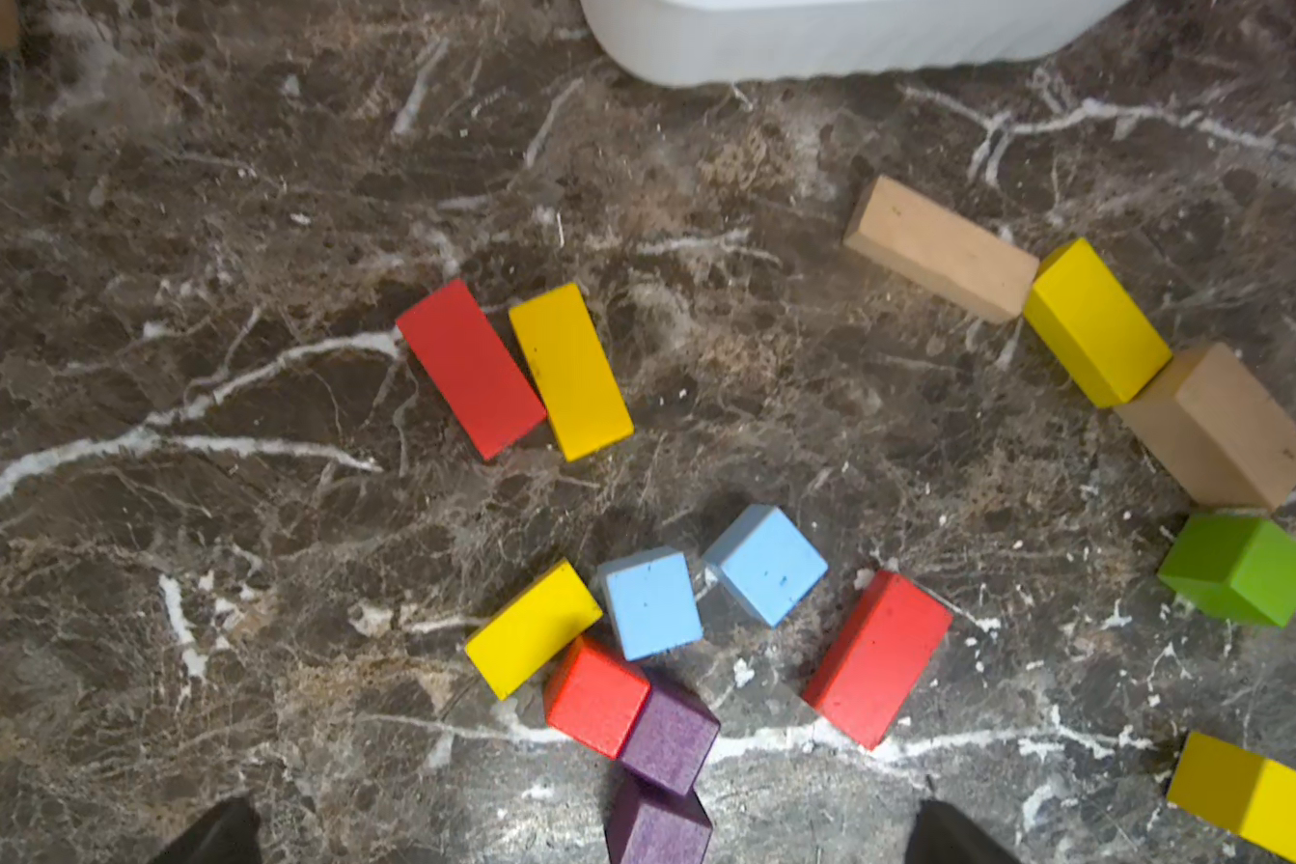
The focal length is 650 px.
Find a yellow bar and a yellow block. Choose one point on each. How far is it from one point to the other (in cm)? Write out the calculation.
Yellow bar: pixel (553, 611), depth: about 24.6 cm
Yellow block: pixel (553, 325), depth: about 24.8 cm
Difference across the image: about 10.2 cm
Depth difference = 24.8 - 24.6 = 0.2 cm
Distance = sqrt(difference across the image^2 + depth difference^2) = sqrt(10.2^2 + 0.2^2) = 10.2 cm
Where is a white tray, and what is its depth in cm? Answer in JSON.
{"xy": [701, 8], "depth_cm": 20.5}
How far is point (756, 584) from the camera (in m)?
0.235
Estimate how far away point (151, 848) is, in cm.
24.7
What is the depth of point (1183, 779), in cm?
27.1
